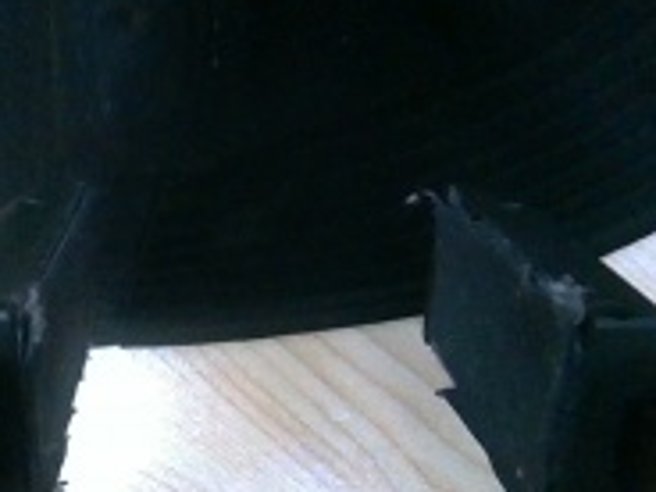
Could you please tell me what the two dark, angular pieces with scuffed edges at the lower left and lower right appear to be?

They appear to be the fingers of a gripper.

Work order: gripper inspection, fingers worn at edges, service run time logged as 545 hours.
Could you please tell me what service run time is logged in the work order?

545 hours

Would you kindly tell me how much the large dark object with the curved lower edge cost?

I can't tell from the photo.

What's the distance from my viewpoint to the surface at x=393, y=51? Round it.

Approx. 19 cm

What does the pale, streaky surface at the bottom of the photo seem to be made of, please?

Wood

